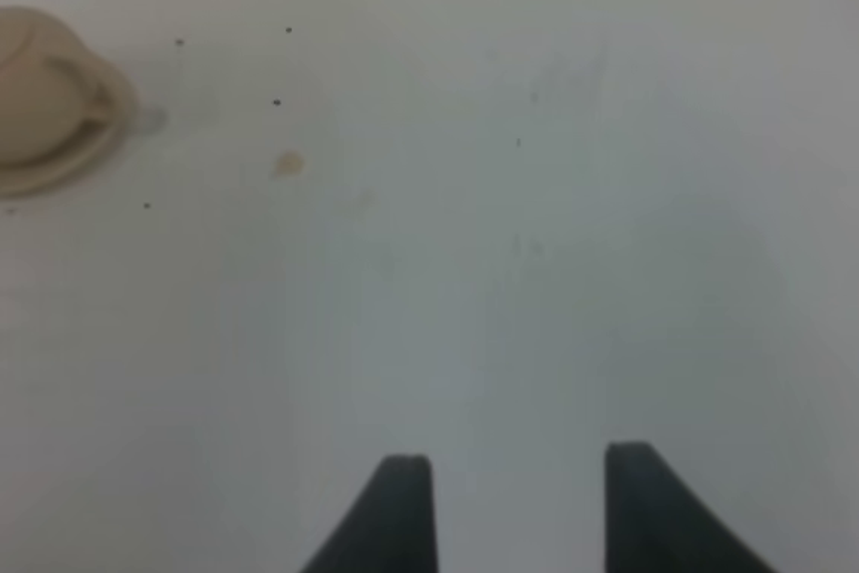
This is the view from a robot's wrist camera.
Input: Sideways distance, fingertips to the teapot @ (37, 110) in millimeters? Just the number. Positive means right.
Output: -212
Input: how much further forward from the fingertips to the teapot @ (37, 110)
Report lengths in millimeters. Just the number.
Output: 358
